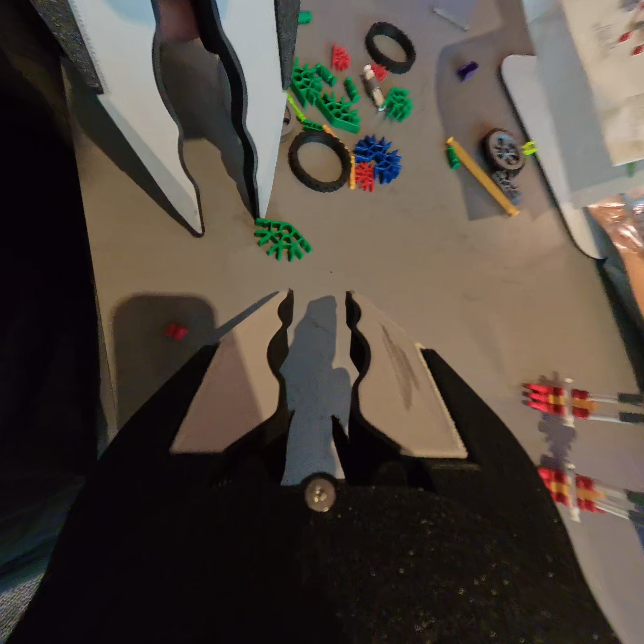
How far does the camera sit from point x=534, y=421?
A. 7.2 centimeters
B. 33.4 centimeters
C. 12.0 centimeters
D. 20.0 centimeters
D.
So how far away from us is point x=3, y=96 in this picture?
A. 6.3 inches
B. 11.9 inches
A.
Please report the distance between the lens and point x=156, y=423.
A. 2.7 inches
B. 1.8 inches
A.
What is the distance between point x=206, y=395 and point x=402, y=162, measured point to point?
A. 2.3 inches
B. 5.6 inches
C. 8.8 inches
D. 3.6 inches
C.
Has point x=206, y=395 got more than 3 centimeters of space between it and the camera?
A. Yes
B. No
A.
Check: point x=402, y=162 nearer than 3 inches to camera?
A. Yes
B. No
B.
